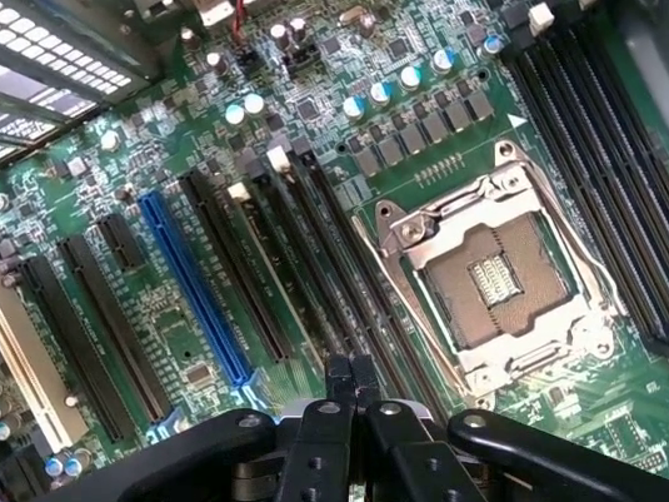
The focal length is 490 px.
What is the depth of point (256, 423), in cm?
10.2
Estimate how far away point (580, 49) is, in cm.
20.3
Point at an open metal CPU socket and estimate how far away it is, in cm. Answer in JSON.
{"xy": [499, 288], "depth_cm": 20.9}
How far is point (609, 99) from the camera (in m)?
0.201
